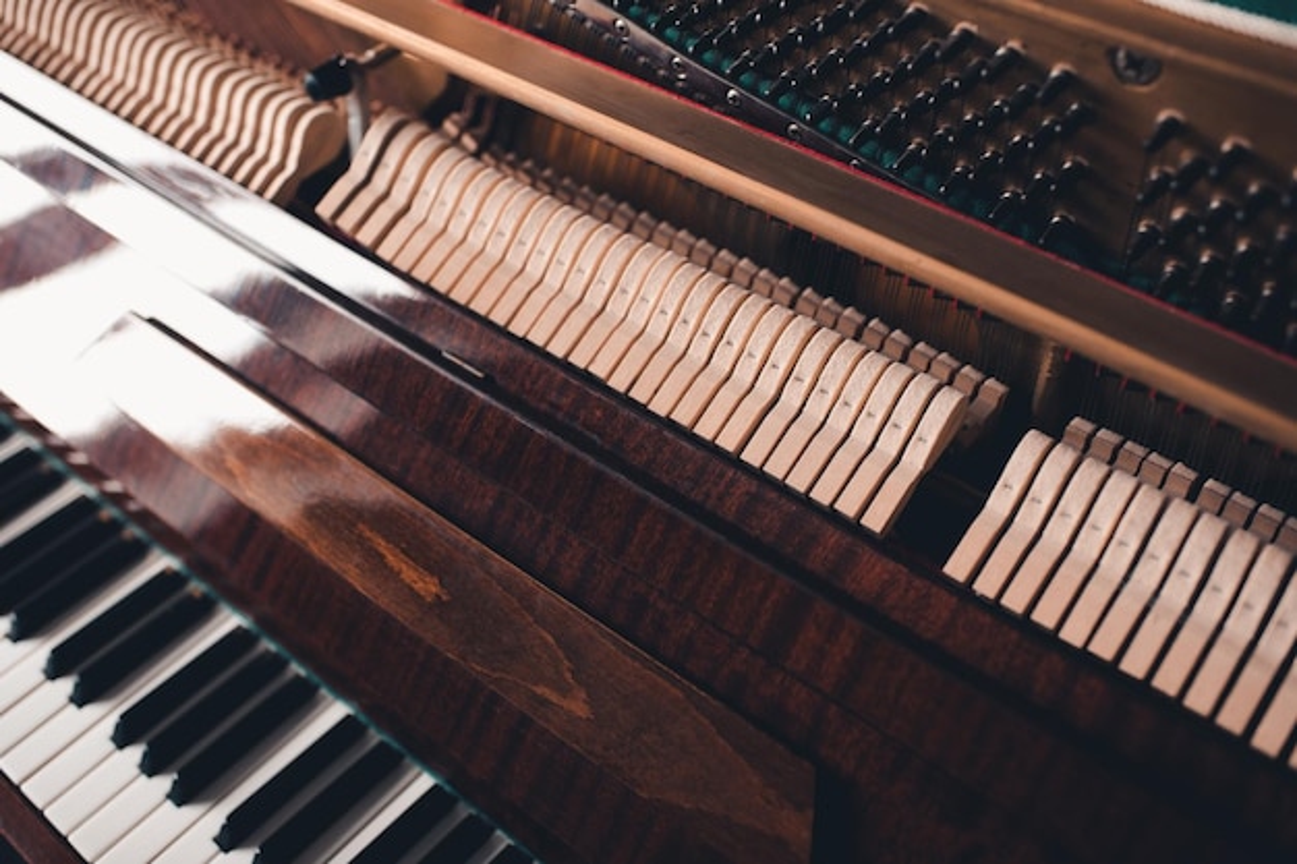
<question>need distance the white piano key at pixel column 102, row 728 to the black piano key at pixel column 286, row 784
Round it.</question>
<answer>About 11 centimeters</answer>
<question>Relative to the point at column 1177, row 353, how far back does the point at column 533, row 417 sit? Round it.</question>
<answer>About 11 centimeters</answer>
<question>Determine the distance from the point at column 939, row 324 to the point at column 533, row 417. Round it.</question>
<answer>About 20 centimeters</answer>
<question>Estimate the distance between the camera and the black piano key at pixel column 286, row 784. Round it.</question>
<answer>About 77 centimeters</answer>
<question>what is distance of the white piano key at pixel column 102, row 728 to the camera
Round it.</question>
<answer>About 80 centimeters</answer>
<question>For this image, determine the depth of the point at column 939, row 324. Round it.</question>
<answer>About 75 centimeters</answer>
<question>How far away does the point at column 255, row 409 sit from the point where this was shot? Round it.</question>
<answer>About 80 centimeters</answer>
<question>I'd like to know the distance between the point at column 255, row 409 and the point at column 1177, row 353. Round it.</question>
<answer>About 45 centimeters</answer>
